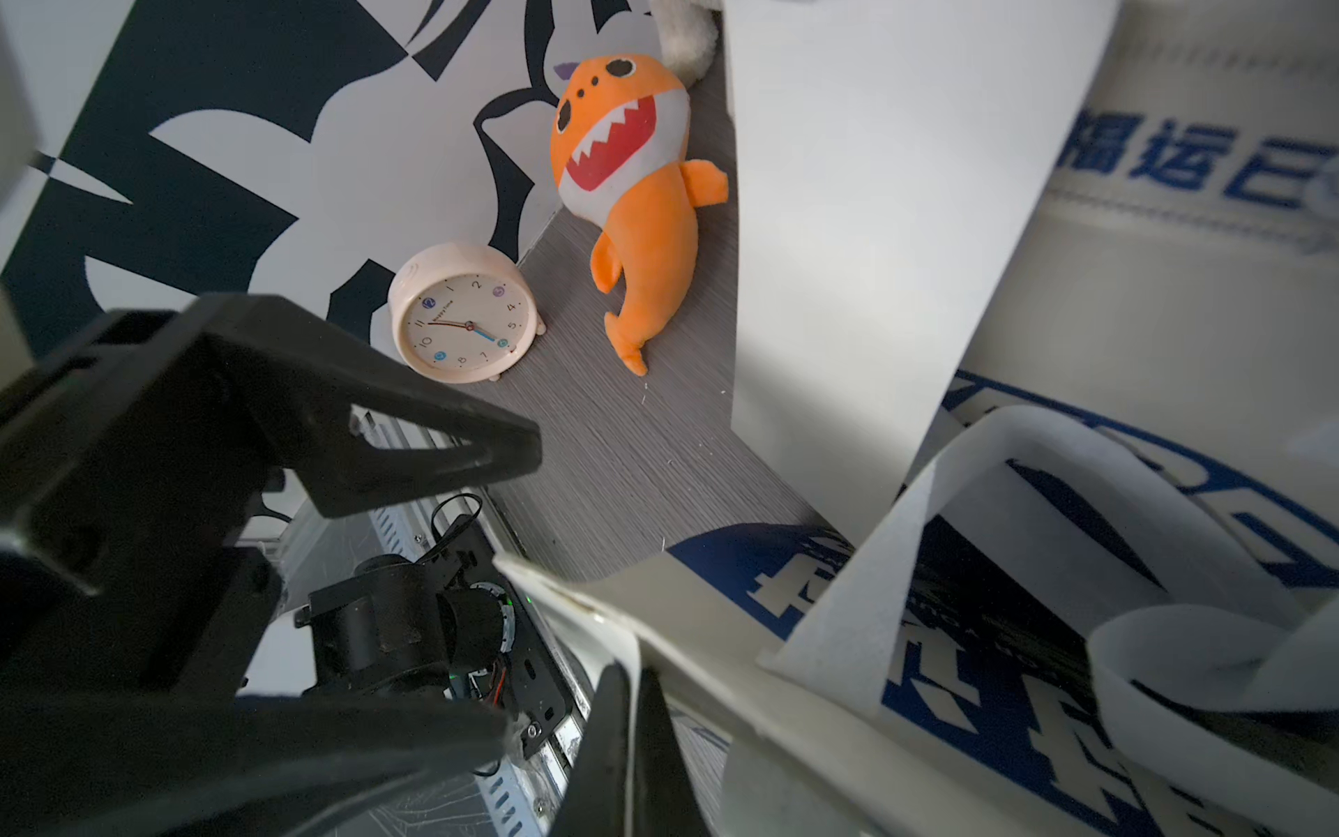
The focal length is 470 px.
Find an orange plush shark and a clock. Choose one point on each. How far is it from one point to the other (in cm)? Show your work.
Orange plush shark: pixel (637, 217), depth ≈ 36.3 cm
Clock: pixel (464, 311), depth ≈ 41.5 cm
Offset in the image plane ≈ 16.3 cm
Depth offset = 41.5 - 36.3 = 5.2 cm
Total distance = √(offset in the image plane² + depth offset²) = √(16.3² + 5.2²) = 17.1 cm
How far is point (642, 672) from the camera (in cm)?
8.7
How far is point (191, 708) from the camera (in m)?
0.068
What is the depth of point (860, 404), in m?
0.123
